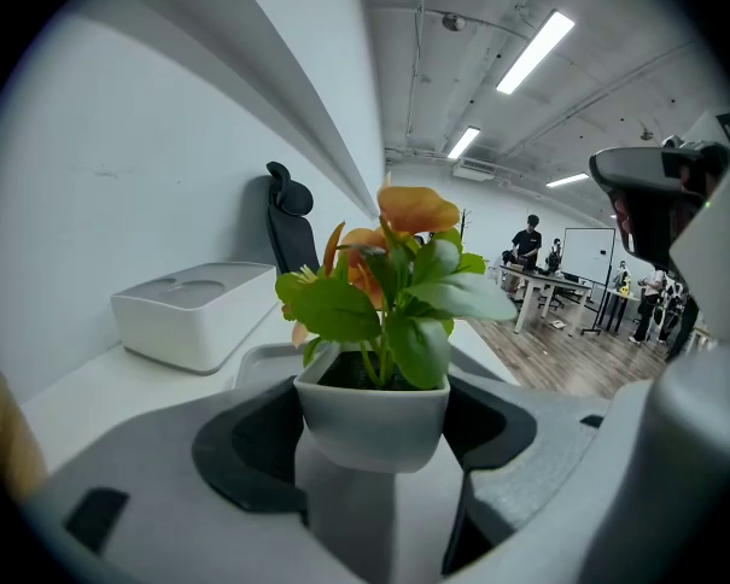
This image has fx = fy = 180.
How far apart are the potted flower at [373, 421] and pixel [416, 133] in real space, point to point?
4.57 m
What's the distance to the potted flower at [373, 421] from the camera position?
0.08 m
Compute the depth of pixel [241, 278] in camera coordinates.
0.28 m
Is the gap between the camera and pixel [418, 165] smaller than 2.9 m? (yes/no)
no
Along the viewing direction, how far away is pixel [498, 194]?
4.08 m
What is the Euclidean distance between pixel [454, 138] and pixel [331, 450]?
4.69 m
